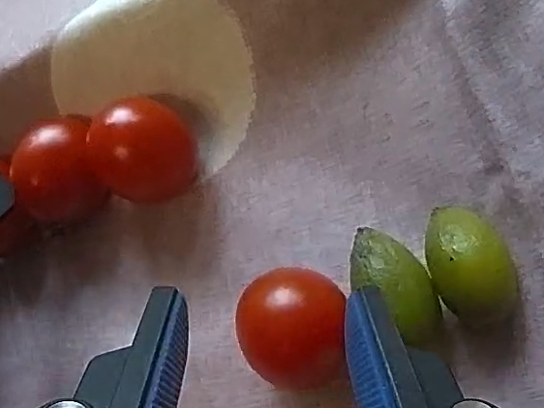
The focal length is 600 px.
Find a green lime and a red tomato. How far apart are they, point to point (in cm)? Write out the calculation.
Green lime: pixel (377, 263), depth ~ 12.4 cm
Red tomato: pixel (287, 310), depth ~ 12.0 cm
Offset across the image ~ 2.1 cm
Depth offset = 12.4 - 12.0 = 0.4 cm
Distance = sqrt(offset across the image**2 + depth offset**2) = sqrt(2.1**2 + 0.4**2) = 2.1 cm
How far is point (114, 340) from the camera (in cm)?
15.9
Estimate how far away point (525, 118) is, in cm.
12.0
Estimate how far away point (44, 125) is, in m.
0.171
